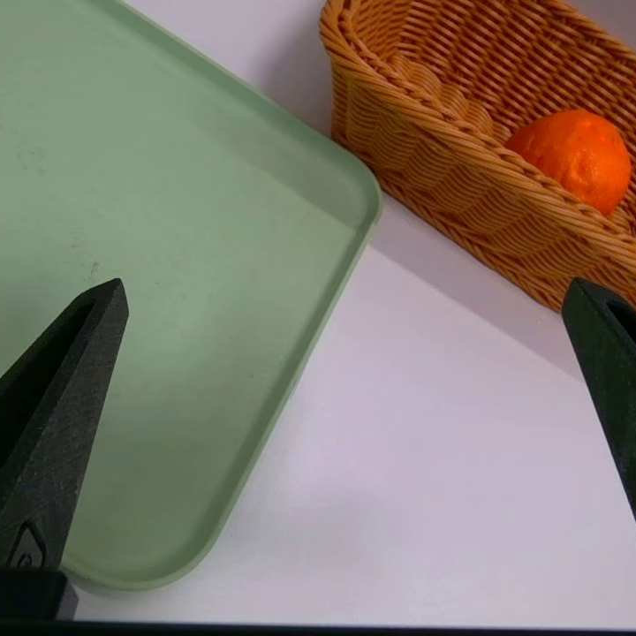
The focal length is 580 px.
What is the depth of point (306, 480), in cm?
26.2
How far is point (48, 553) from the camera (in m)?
0.083
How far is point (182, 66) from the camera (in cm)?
34.6
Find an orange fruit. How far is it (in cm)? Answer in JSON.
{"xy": [569, 142], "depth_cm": 32.1}
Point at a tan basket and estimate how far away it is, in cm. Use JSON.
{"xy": [455, 69], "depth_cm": 42.1}
